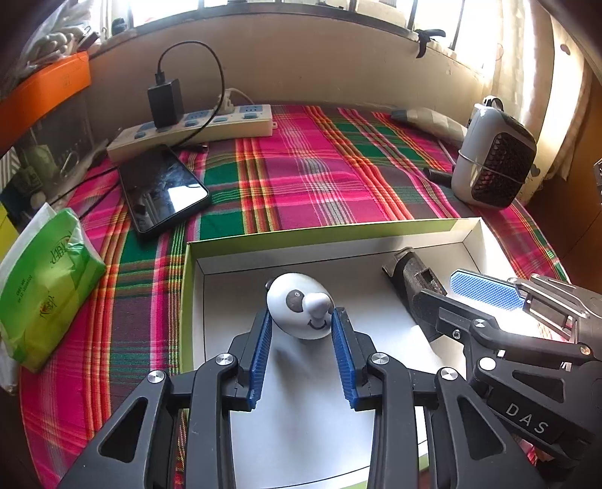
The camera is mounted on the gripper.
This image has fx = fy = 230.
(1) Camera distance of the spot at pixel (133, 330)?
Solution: It's roughly 4.8 in from the lens.
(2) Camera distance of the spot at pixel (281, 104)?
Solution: It's roughly 14.5 in from the lens.
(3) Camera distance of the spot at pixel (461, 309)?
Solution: It's roughly 3.8 in from the lens.
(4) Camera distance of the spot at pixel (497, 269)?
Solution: It's roughly 6.0 in from the lens.
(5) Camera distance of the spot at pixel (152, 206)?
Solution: It's roughly 7.0 in from the lens.
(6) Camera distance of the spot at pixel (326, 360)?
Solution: It's roughly 5.0 in from the lens.
